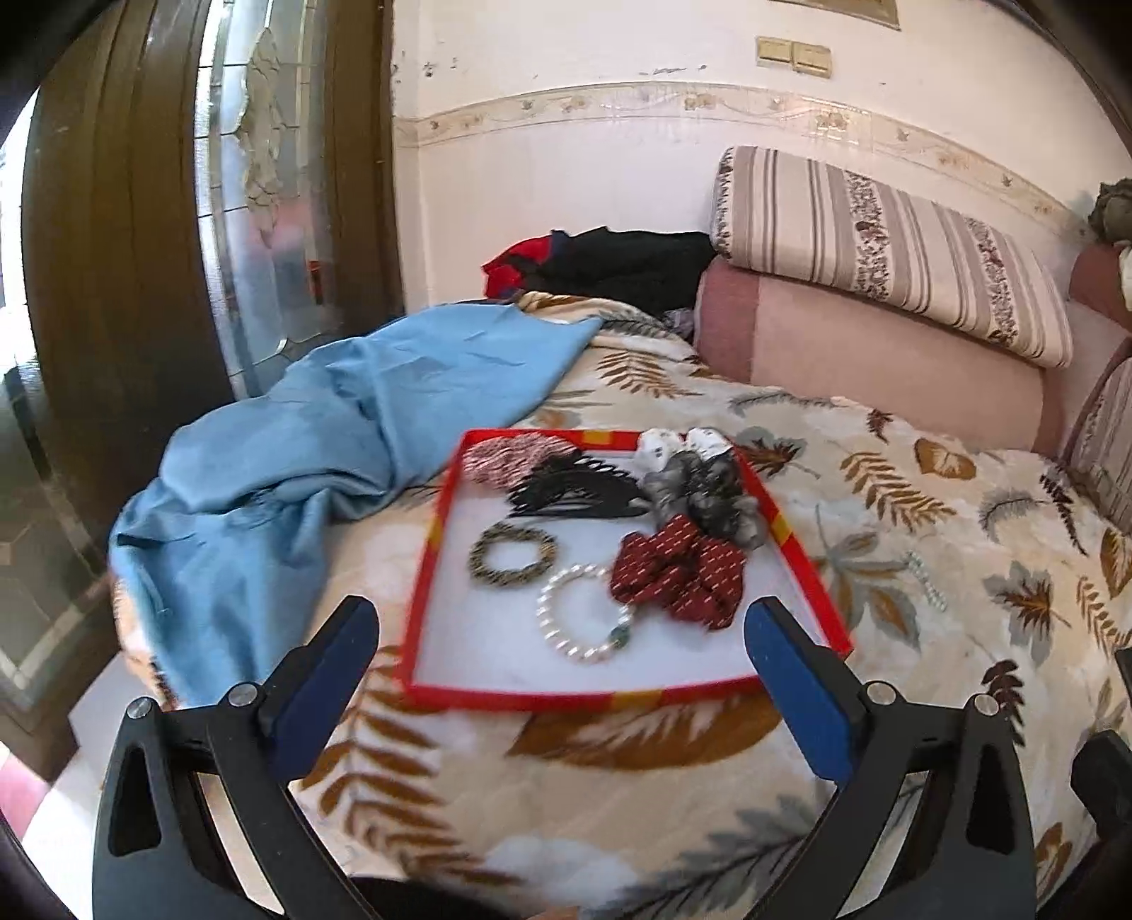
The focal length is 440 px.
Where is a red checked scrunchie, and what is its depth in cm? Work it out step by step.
Location: (681, 570)
Edge pixels: (668, 612), (694, 524)
Size in the image = sqrt((694 - 668)^2 + (612 - 524)^2) = 92 px
Real size: about 5.9 cm
Distance from the camera = focal length * real size / size in the image = 440 * 5.9 / 92 = 28.2 cm
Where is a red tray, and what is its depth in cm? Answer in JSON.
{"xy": [477, 650], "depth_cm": 24.3}
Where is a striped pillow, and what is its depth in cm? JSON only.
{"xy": [799, 219], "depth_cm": 53.1}
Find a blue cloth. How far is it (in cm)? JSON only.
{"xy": [218, 554], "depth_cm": 25.7}
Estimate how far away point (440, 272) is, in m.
1.18
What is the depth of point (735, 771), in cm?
17.7
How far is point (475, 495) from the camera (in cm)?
36.5
